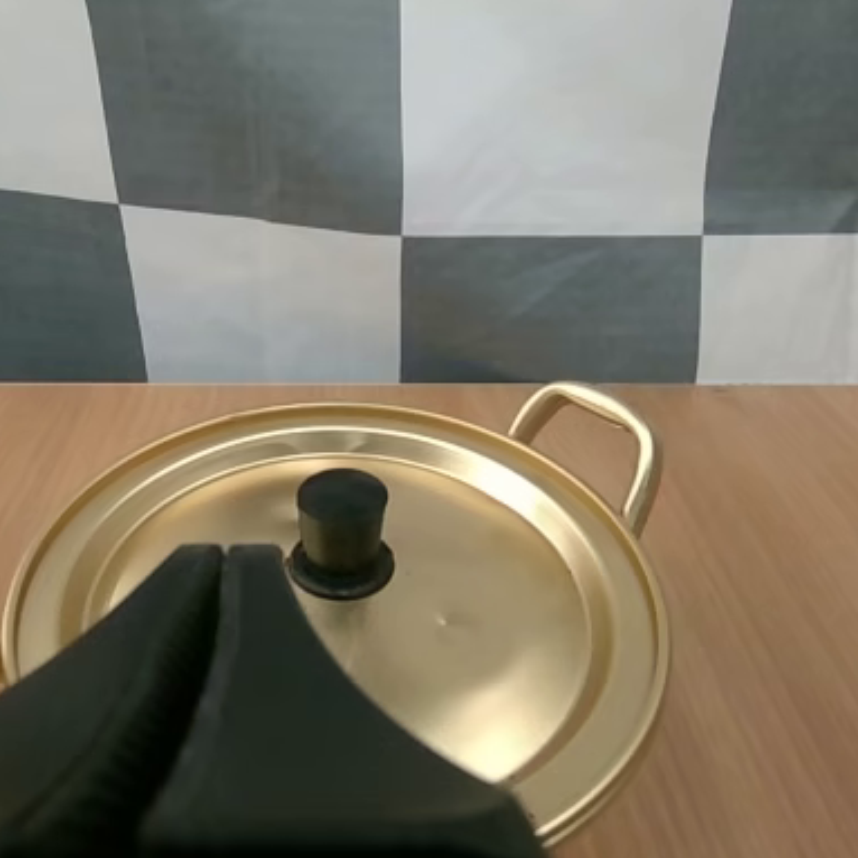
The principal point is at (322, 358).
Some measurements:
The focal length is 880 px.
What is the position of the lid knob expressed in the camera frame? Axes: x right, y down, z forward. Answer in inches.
(0.2, 2.0, 8.7)
